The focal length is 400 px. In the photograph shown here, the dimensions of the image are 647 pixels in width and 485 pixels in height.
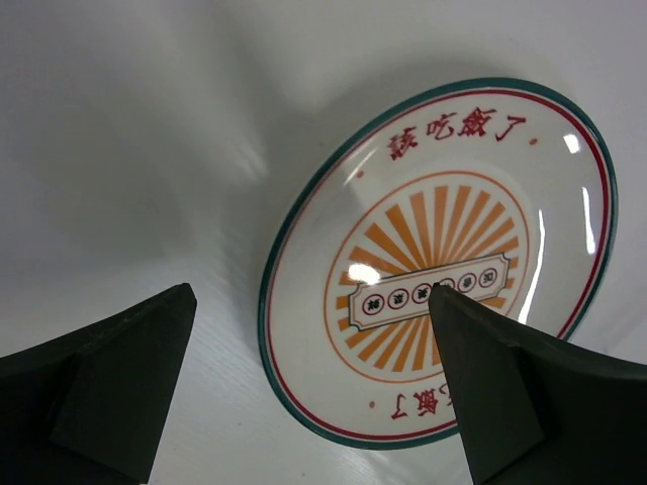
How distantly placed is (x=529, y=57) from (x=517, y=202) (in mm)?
70

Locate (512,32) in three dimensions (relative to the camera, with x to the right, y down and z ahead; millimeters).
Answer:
(82, -94, 175)

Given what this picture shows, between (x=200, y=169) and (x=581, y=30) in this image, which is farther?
(x=581, y=30)

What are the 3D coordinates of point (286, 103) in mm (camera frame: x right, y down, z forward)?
(-16, -55, 155)

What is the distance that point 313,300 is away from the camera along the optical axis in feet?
0.620

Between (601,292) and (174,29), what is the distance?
0.296 m

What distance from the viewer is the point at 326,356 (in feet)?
0.674

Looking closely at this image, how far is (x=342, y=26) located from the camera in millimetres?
151

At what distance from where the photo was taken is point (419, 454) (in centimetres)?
27.2

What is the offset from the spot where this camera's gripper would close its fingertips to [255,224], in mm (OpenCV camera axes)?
(-24, -26, 20)

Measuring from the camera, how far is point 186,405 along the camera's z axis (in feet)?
0.634

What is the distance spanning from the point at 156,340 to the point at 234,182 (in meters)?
0.070

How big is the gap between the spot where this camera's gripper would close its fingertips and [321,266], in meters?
0.034

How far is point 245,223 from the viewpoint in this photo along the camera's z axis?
0.168 meters

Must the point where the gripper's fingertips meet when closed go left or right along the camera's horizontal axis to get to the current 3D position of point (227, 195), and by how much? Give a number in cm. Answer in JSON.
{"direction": "left", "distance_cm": 3.4}

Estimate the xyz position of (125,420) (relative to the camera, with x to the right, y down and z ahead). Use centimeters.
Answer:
(-5.0, 4.5, 9.8)

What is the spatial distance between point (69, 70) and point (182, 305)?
0.086m

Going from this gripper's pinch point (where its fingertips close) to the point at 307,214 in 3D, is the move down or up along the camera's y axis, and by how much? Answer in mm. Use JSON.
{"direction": "up", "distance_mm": 30}

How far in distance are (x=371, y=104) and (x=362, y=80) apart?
0.034ft

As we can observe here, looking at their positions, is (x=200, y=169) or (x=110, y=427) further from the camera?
(x=200, y=169)

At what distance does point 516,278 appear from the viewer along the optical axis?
9.02 inches

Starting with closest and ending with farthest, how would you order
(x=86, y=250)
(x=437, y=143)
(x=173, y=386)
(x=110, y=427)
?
(x=110, y=427)
(x=173, y=386)
(x=86, y=250)
(x=437, y=143)

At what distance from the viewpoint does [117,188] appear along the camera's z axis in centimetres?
14.7

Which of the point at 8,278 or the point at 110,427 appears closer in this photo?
the point at 110,427

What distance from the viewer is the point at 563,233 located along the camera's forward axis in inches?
8.66

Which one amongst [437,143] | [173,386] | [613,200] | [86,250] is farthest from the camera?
[613,200]

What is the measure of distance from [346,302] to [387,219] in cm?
4.6
